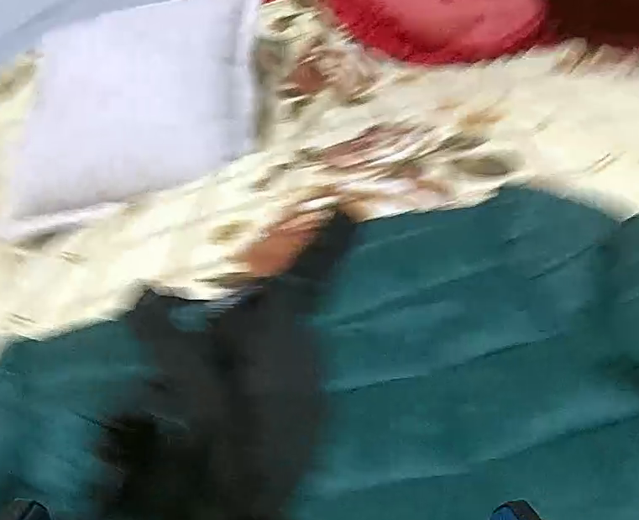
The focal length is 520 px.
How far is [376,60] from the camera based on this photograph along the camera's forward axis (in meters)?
0.883

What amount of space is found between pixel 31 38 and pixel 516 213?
3.506ft

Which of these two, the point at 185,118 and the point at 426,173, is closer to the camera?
the point at 426,173

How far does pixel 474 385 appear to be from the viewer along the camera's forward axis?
0.682ft

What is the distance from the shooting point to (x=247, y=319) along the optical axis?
0.898 ft

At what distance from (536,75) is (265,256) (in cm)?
48.6

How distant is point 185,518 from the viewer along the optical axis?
0.599 ft

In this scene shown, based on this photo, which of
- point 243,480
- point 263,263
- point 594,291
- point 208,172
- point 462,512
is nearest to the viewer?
point 462,512

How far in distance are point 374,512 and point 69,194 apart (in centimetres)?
64.2

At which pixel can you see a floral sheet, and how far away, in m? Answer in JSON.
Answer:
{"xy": [425, 131], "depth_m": 0.520}

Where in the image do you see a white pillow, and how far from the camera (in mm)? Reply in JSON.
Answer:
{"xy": [138, 97], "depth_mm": 665}

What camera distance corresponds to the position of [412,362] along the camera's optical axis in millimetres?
228

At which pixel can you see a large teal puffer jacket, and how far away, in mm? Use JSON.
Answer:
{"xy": [468, 333], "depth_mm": 232}

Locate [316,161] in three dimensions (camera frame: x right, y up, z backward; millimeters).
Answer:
(-2, 102, -534)

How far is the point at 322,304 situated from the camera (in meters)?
0.272

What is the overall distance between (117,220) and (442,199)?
39.8cm

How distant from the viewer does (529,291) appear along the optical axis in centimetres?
23.8

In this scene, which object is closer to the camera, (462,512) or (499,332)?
(462,512)

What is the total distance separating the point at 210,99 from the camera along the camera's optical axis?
2.204ft

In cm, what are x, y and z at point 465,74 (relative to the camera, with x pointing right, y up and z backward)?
(23.3, 29.9, -76.5)
